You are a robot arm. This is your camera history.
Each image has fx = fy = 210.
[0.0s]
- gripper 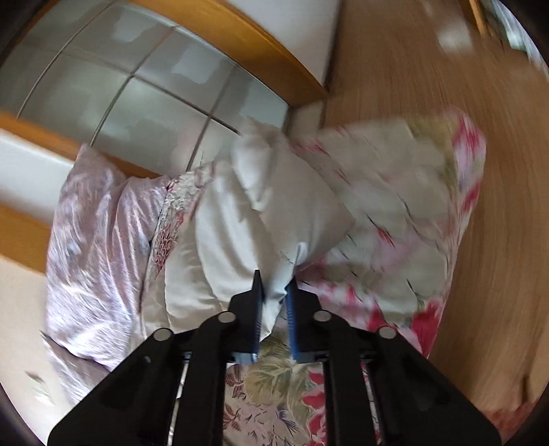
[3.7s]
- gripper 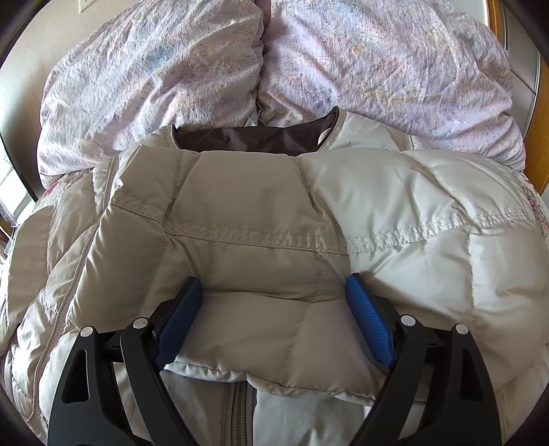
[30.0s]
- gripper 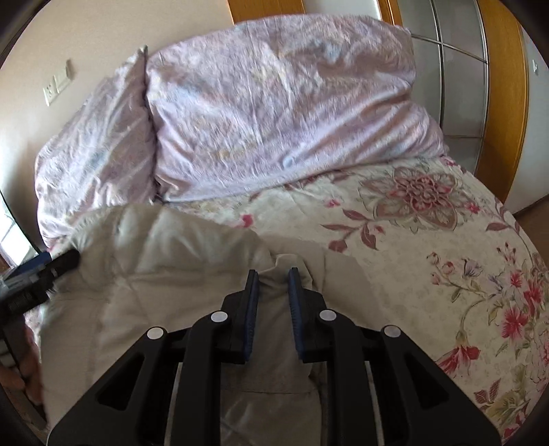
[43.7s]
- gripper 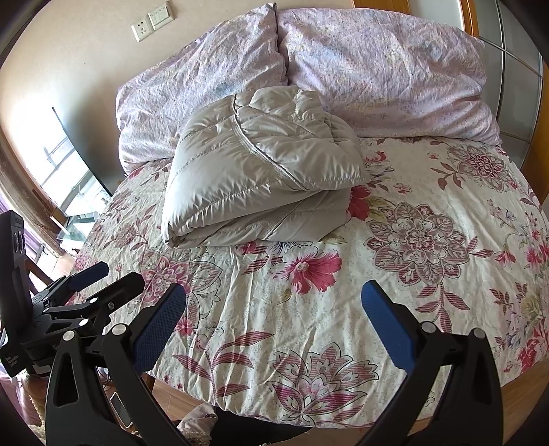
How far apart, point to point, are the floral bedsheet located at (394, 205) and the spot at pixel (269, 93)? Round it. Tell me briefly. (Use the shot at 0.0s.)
145cm or so.

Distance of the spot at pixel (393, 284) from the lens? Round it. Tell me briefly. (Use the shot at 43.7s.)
Roughly 21cm.

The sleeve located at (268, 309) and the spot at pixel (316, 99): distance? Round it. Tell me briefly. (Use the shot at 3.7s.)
Estimated: 25cm.

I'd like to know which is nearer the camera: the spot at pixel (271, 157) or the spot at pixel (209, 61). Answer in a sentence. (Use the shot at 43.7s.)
That's the spot at pixel (271, 157).

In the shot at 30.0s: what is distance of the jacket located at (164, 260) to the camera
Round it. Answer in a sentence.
The depth is 12cm.

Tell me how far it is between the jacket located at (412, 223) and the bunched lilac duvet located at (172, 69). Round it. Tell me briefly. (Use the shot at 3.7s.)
Just about 30cm.

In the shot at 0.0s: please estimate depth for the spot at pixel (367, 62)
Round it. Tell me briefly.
Depth: 90cm.

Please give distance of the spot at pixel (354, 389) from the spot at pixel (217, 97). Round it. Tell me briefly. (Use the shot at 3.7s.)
About 29cm apart.

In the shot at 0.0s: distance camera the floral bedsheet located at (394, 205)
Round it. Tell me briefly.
Looks like 12cm.

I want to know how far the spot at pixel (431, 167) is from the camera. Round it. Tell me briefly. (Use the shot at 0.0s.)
Estimated at 11cm.

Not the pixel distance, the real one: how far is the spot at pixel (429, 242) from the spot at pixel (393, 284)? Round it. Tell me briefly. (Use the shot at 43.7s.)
~8cm

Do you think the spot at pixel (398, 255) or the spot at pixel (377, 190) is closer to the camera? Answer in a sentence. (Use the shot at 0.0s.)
The spot at pixel (398, 255) is nearer.

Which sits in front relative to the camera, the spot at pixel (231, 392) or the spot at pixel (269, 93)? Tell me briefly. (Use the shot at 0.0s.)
Looks like the spot at pixel (231, 392).

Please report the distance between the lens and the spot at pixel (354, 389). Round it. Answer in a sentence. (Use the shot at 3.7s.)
I'd estimate 6cm.

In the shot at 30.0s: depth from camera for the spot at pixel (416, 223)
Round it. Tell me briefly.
Roughly 22cm.

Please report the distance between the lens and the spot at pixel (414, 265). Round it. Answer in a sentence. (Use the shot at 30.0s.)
I'd say 18cm.

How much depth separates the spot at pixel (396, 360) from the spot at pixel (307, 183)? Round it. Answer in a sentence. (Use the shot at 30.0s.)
My estimate is 27cm.

